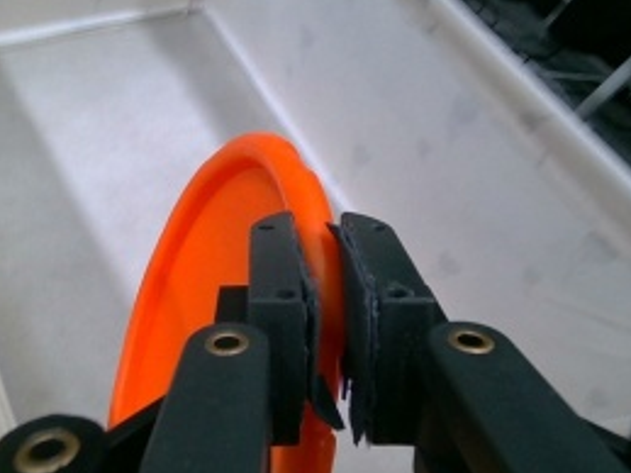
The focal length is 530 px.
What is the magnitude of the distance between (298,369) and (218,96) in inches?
15.54

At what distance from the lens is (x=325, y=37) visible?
379 mm

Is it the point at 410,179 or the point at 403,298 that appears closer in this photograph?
the point at 403,298

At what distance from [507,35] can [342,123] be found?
167.0 centimetres

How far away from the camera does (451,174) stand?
1.105 ft

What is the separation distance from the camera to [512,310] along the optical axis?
33.6 cm

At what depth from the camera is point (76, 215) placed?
352 mm

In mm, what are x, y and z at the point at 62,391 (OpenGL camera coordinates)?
(-148, -91, -300)

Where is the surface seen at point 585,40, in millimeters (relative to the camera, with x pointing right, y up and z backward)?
(892, 652, -1798)

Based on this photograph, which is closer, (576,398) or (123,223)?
(576,398)

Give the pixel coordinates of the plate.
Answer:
(210, 257)

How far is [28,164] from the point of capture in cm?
35.8

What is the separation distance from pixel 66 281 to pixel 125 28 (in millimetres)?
242

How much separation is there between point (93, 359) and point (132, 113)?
195 mm

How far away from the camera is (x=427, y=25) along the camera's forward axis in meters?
0.303

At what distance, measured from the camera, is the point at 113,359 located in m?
0.317

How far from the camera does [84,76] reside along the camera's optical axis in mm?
407

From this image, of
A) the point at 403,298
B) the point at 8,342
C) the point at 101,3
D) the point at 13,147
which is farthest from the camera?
the point at 101,3
